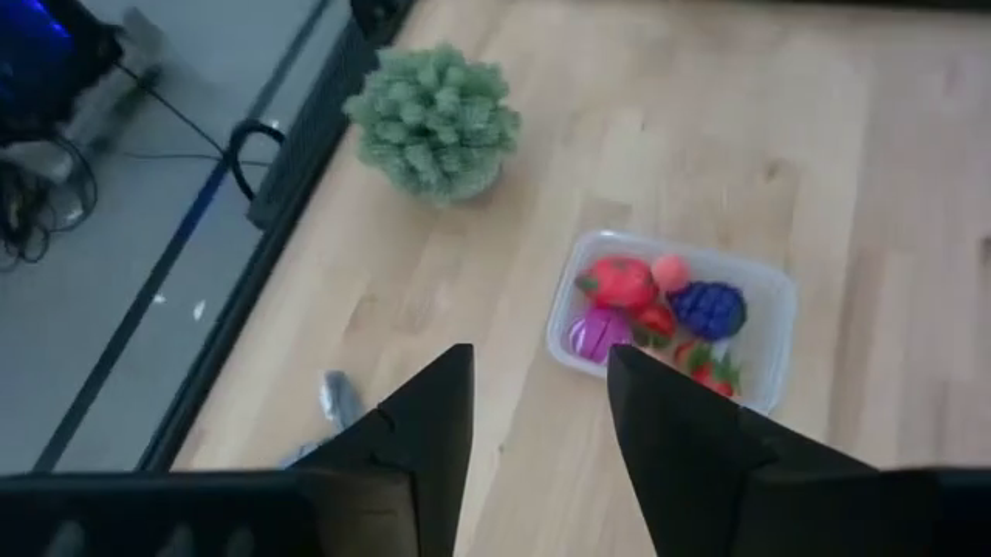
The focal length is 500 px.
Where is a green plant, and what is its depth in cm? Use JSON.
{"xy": [431, 115], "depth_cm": 41.2}
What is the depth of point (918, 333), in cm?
39.2
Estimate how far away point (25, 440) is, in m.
1.540
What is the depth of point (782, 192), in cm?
45.7
